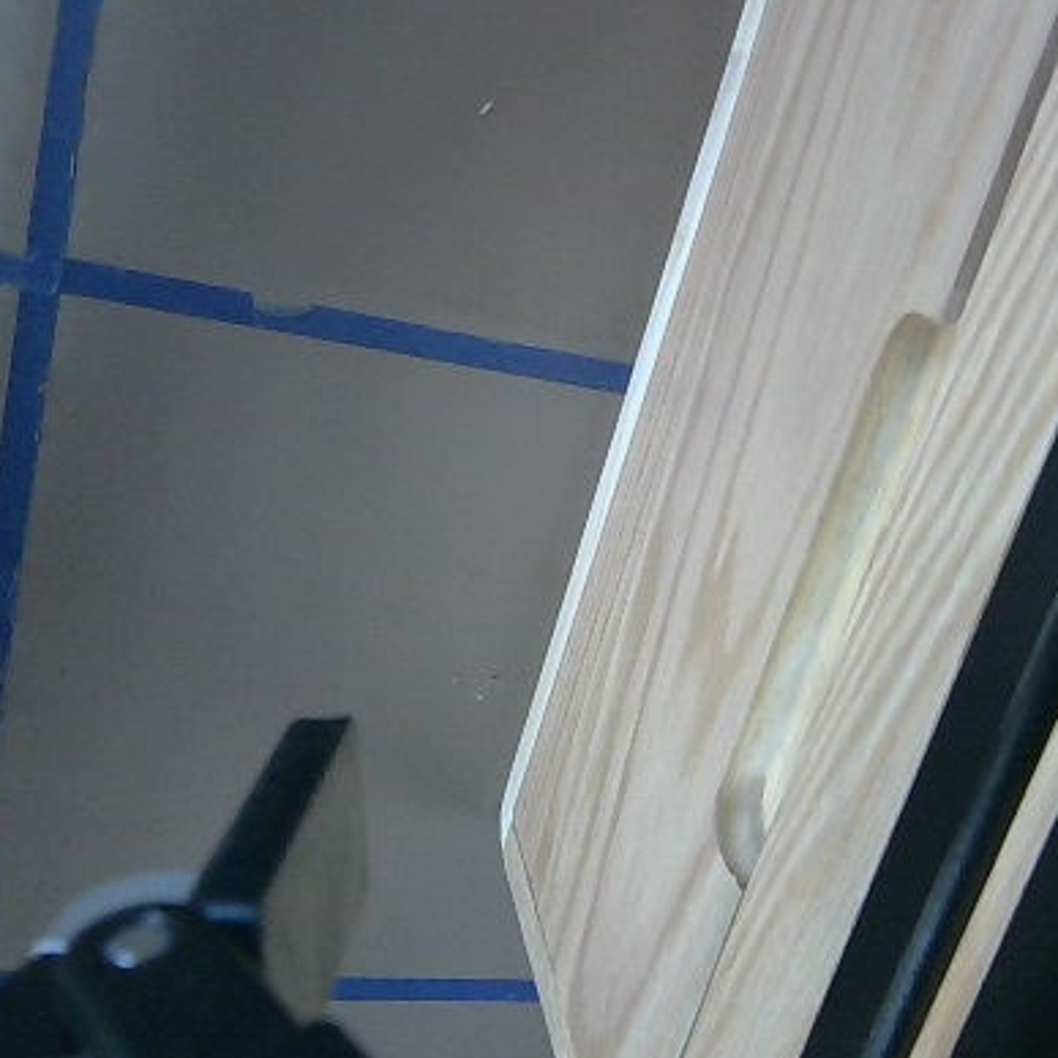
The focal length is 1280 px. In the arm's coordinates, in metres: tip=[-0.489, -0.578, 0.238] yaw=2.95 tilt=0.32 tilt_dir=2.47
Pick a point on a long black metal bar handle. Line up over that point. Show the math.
Long black metal bar handle: pixel (988, 693)
Spot straight below the gripper: (477, 307)
Error right in the image ≈ 0.025 m
Error up in the image ≈ 0.013 m (measured parallel to the ground, though from here the point appears below the landing spot)
Image right, in the arm's axes = (cos(yaw), sin(yaw)) = (cos(2.95), sin(2.95)) = (-0.982, 0.190)
Image up, in the arm's axes = (-sin(yaw), cos(yaw)) = (-0.190, -0.982)
Move = error right × image right + error up × image up = 0.025 × (-0.982, 0.190) + 0.013 × (-0.190, -0.982) = (-0.027, -0.008) m
Target = tip + move = (-0.489, -0.578) + (-0.027, -0.008) = (-0.516, -0.586) m
Distance to move = √((-0.027)² + (-0.008)²) = 0.028 m
Lined up to begin with (within 0.02 m)? 0.028 ≥ 0.02, so no
